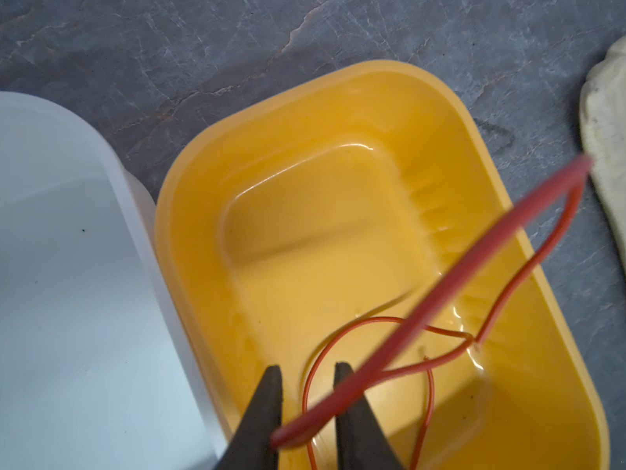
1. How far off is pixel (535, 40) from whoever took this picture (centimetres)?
Around 23 centimetres
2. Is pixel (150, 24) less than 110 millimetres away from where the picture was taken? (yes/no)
No
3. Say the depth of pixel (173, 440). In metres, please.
Around 0.16 metres
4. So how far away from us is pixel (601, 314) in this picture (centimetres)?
Around 23 centimetres
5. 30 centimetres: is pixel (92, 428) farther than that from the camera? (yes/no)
No
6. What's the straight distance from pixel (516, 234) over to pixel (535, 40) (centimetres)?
Around 20 centimetres
